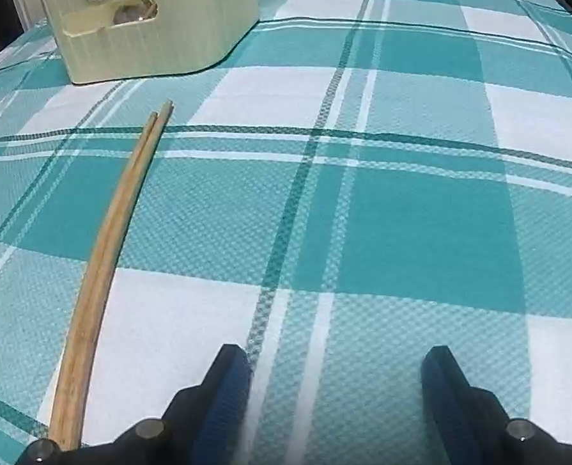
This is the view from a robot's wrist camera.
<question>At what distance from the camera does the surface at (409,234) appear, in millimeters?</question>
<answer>Approximately 155 millimeters.</answer>
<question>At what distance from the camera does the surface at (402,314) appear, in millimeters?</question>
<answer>Approximately 133 millimeters.</answer>
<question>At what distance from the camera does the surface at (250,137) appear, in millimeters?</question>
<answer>Approximately 208 millimeters.</answer>
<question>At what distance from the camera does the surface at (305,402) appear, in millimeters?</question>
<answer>Approximately 119 millimeters.</answer>
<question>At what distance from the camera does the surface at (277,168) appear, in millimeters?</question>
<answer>Approximately 190 millimeters.</answer>
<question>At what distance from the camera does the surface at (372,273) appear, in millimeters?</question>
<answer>Approximately 146 millimeters.</answer>
